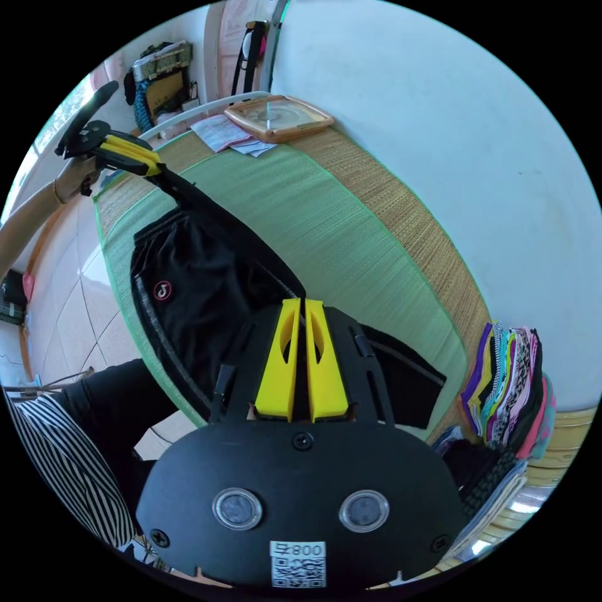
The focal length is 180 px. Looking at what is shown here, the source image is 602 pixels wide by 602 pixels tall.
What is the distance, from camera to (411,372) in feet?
1.588

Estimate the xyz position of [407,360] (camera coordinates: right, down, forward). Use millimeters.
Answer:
(324, 169, 487)

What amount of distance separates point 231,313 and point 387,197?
69.1cm

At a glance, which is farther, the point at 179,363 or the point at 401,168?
the point at 401,168

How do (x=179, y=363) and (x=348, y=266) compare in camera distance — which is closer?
(x=179, y=363)

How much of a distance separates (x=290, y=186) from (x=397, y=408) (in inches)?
31.44

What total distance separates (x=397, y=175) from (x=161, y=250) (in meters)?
0.962

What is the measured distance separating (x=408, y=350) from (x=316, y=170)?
2.298ft

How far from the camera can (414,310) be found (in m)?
0.521

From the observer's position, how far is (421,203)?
0.608 m

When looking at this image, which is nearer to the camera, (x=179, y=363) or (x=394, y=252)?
(x=179, y=363)

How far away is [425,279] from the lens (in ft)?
1.793

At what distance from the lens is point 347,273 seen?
0.498 metres

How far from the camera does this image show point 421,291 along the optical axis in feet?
1.757

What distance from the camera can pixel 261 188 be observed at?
0.499m

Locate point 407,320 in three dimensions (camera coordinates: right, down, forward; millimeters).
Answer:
(328, 43, 511)

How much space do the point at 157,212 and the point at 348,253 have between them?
658 mm

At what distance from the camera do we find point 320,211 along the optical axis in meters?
0.518

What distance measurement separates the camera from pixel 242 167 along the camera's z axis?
504mm

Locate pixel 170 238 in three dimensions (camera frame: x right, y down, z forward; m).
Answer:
(-0.390, -0.198, 0.409)

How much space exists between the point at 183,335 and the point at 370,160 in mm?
971
